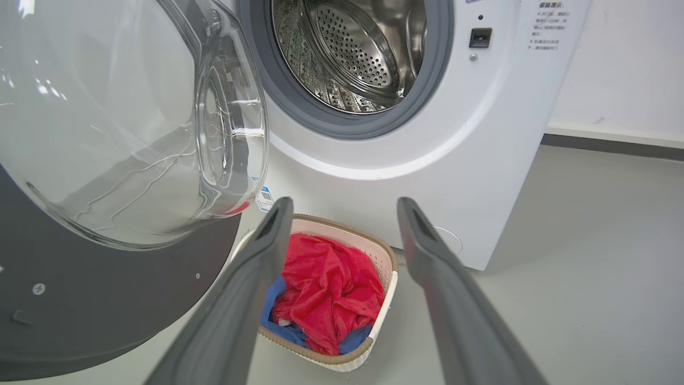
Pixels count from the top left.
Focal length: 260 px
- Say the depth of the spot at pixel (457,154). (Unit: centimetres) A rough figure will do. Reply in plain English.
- The range from the camera to the spot at pixel (457,154) is 40 centimetres.
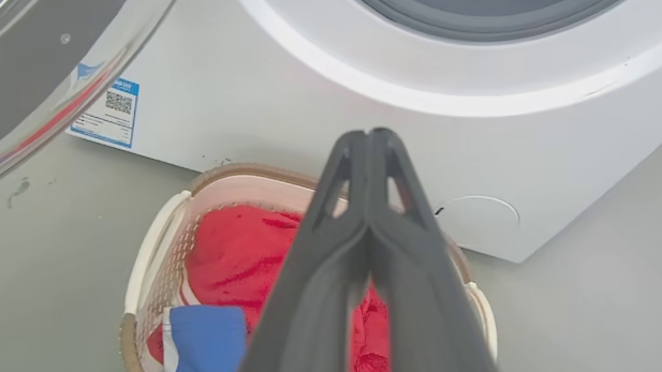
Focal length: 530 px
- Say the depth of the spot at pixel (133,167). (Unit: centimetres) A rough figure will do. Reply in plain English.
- The range from the camera to the spot at pixel (133,167) is 66 centimetres.
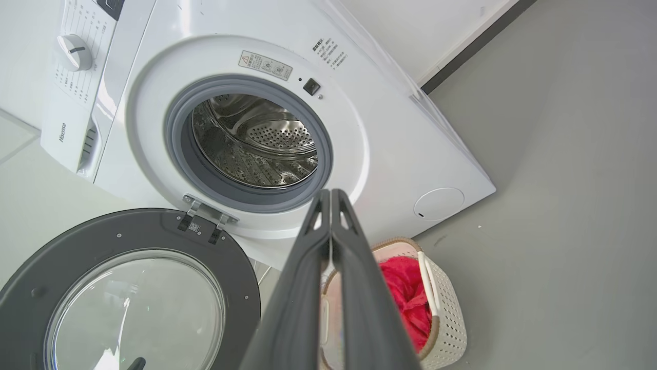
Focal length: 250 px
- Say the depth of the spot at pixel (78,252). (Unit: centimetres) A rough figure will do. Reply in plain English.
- The range from the camera to the spot at pixel (78,252) is 44 centimetres.
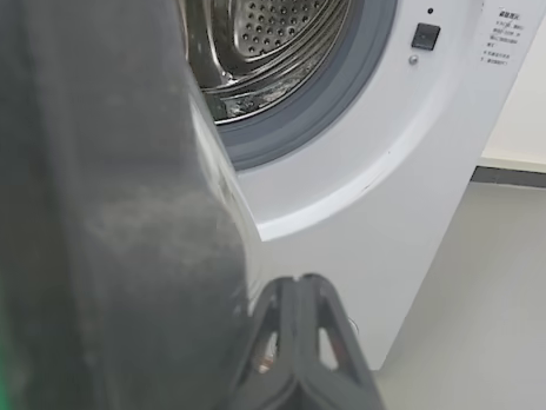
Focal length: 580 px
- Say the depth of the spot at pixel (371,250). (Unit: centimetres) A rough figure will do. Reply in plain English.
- The range from the camera to the spot at pixel (371,250) is 63 centimetres.
